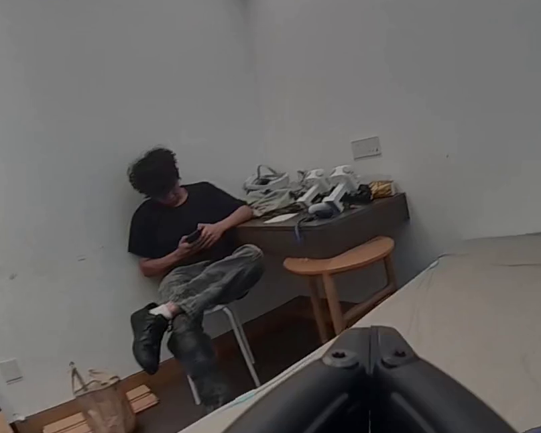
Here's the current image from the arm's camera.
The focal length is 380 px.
dist the surface at [391, 204] to the surface at [295, 33] ... 1.17m
depth of the surface at [474, 365] ... 0.69m
viewer distance to the surface at [405, 289] ... 1.22m
the surface at [391, 204] distance to camera ... 1.69m
